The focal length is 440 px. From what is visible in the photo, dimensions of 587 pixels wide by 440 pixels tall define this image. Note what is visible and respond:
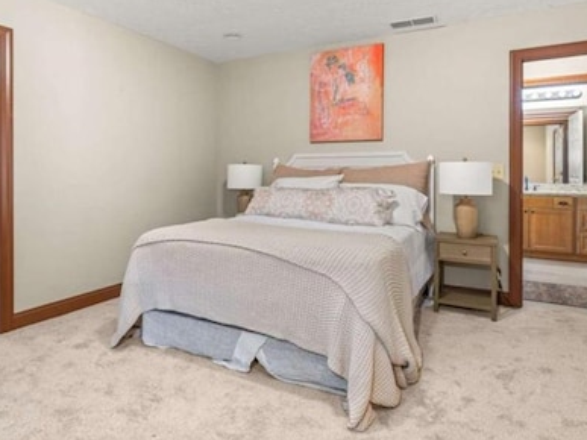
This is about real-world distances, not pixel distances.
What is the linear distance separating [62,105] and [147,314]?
1831 mm

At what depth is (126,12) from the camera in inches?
133

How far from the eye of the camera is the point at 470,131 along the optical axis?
12.8 feet

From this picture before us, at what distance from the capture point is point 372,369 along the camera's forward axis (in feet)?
6.82

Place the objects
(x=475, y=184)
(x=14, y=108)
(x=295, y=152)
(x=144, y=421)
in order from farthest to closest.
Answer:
(x=295, y=152)
(x=475, y=184)
(x=14, y=108)
(x=144, y=421)

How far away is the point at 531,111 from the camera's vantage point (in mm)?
6705

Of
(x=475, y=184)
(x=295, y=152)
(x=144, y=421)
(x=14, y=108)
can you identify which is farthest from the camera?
(x=295, y=152)

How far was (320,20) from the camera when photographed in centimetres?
367

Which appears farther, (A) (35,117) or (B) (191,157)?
(B) (191,157)

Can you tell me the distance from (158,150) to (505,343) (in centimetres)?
336

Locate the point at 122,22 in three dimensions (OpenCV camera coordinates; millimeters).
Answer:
(-1515, -1746, 3590)

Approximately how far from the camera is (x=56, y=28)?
3159mm

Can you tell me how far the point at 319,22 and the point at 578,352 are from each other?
3.07 m

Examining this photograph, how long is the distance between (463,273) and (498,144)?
3.85 ft

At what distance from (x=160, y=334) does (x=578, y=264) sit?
17.5ft

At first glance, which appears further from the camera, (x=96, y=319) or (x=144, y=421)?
(x=96, y=319)

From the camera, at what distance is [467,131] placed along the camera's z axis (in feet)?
12.9

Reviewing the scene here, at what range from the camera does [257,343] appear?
8.06 ft

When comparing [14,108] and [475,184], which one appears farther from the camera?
[475,184]

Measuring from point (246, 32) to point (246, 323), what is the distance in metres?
2.79

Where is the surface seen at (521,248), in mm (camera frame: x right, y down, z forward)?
(1893, 217, 3866)

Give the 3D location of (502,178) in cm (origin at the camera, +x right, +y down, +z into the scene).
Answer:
(176, -37, 384)

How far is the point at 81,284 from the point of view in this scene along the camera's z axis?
3.59m
